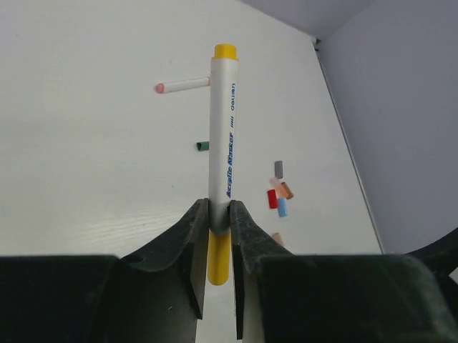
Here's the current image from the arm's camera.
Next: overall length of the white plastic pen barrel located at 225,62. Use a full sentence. In the real world, the longest dimension of the white plastic pen barrel located at 225,62 is about 12.6 cm.
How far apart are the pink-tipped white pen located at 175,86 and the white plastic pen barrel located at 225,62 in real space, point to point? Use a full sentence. The direct distance between the pink-tipped white pen located at 175,86 and the white plastic pen barrel located at 225,62 works out to 29.4 cm.
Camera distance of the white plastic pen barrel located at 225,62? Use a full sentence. The range from the camera to the white plastic pen barrel located at 225,62 is 12.9 cm.
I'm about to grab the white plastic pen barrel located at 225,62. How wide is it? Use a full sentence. In reality, the white plastic pen barrel located at 225,62 is 1.2 cm wide.
